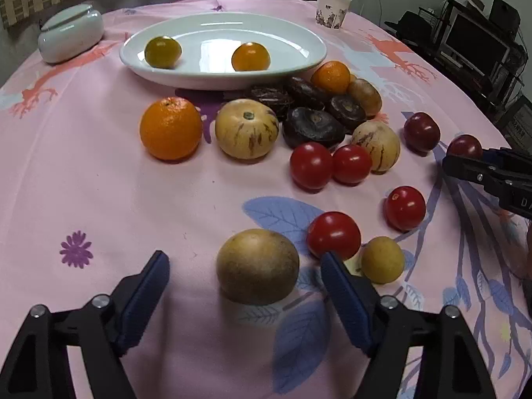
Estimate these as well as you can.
1. How far do you reckon the greenish citrus near [162, 52] is from the small yellow fruit near [382, 260]?
274 millimetres
2. Depth to the small yellow fruit near [382, 260], please.
114 millimetres
3. How far from the camera would you say the lidded jar near [70, 31] is?
265 millimetres
4. I'm about to grab the tan round fruit near [257, 265]. How wide is it?
40 millimetres
5. Along the viewing direction, how far away is the white oval plate near [283, 69]?
192 millimetres
